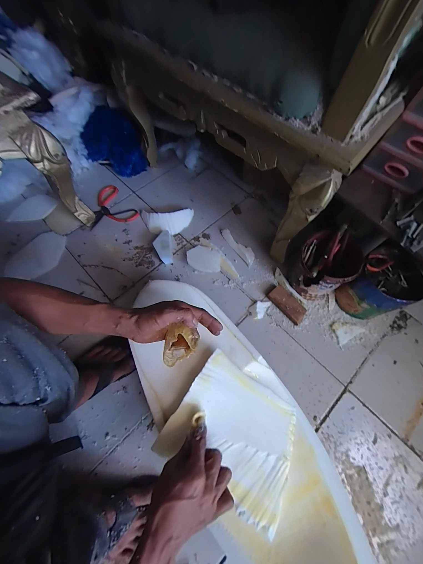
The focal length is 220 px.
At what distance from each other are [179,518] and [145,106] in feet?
2.885

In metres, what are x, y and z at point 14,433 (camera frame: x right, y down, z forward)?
(-0.275, 0.212, 0.309)

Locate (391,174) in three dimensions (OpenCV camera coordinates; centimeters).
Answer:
(39.3, -23.5, 48.5)

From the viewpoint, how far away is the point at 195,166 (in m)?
0.842

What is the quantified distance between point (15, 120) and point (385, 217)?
30.13 inches

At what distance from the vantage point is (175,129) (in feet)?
2.577

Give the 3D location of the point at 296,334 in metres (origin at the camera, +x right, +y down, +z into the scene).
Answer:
(0.234, 0.143, 0.611)

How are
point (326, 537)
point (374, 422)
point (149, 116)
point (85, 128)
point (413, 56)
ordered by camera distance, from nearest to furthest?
1. point (326, 537)
2. point (413, 56)
3. point (374, 422)
4. point (149, 116)
5. point (85, 128)

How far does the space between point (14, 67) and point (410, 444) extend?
1479 millimetres

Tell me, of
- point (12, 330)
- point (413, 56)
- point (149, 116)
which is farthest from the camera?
point (149, 116)

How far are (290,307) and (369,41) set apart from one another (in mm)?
501

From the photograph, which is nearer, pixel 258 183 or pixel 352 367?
pixel 352 367

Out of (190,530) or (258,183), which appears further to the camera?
(258,183)

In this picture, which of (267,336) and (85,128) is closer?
(267,336)

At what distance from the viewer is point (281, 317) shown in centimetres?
62.8

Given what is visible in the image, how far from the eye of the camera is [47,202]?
0.752 metres

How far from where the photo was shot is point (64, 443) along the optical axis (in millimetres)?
426

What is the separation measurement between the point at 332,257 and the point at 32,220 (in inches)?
36.05

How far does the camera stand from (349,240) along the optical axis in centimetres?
55.6

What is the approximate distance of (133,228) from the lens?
0.732m

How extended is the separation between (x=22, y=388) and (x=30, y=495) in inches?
6.97

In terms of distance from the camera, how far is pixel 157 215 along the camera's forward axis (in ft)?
2.328

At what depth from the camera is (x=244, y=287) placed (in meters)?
0.662
